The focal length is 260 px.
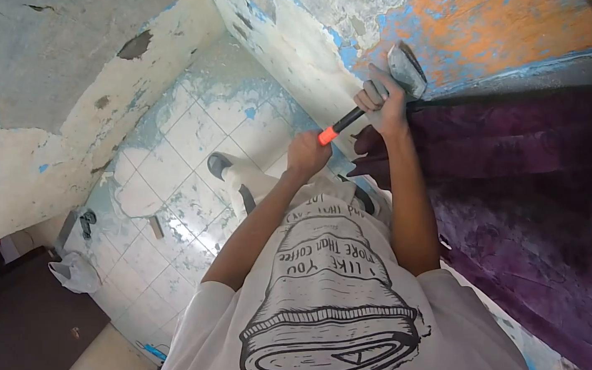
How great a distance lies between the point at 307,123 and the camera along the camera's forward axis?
149.9cm

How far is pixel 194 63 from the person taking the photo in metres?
1.364

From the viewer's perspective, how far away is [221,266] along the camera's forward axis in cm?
40.1

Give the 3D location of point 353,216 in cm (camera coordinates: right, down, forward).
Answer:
(10.1, 5.6, 43.9)

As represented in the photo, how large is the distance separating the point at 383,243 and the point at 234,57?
4.577ft

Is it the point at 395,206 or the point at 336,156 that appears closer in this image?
the point at 395,206

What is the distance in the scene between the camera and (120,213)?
1469 millimetres

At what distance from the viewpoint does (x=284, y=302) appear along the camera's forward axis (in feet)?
0.874

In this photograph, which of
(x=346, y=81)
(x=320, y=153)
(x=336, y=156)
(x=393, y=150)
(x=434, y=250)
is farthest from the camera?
(x=336, y=156)

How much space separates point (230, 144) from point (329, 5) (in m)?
1.198

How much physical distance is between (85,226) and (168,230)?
78.3 cm

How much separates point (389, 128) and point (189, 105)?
52.50 inches

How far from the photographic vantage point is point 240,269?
15.80 inches

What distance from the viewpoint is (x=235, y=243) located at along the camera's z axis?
0.426 metres

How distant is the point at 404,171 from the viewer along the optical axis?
1.350 feet

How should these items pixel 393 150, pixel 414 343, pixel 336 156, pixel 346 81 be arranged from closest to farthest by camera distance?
pixel 414 343 < pixel 393 150 < pixel 346 81 < pixel 336 156

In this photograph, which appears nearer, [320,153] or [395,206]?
[395,206]

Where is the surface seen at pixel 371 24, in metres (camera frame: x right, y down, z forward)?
(0.126, -0.268, 0.353)

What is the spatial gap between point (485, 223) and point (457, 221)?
9.5cm

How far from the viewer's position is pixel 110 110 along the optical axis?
1.028 meters

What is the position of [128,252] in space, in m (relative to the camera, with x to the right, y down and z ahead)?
(-1.190, 0.479, 1.493)

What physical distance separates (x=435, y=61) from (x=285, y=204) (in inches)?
14.14

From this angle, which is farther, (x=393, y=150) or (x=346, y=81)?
(x=346, y=81)
